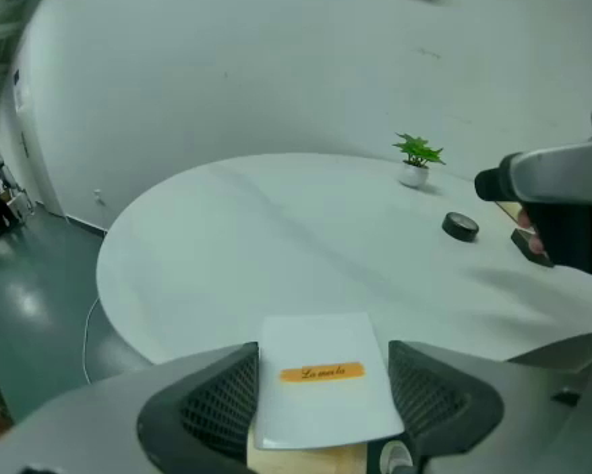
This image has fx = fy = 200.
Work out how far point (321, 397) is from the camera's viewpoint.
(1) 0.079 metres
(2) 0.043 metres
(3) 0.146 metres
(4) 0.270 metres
(1)
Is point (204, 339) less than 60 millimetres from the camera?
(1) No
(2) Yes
(1)
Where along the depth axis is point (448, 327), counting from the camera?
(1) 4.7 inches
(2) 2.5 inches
(1)
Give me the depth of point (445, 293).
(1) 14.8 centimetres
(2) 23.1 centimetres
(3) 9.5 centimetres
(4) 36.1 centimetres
(1)
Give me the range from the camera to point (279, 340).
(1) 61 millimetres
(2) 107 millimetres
(2)
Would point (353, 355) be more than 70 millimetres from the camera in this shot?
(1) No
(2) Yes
(2)
